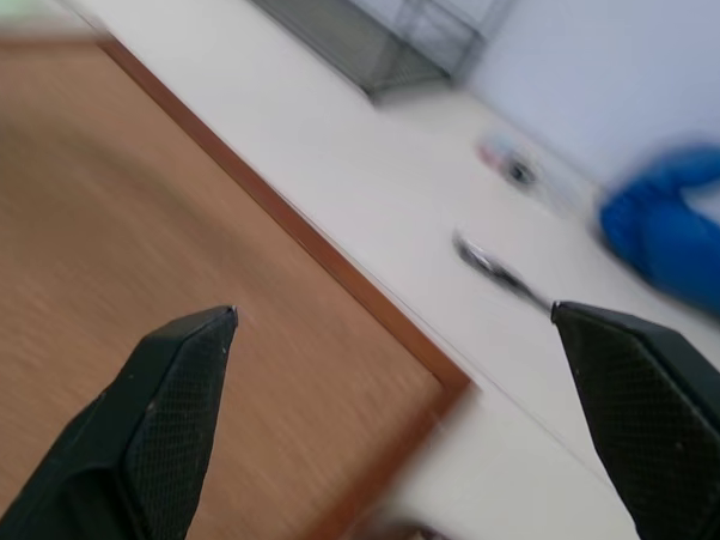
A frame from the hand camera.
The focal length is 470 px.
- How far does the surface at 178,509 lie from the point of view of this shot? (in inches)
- 2.8 in
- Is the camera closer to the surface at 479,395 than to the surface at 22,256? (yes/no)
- no
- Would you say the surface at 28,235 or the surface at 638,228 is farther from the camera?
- the surface at 638,228
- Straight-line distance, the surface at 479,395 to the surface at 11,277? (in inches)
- 9.8 in
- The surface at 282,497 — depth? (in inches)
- 7.4 in
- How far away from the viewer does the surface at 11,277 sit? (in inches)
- 8.1 in
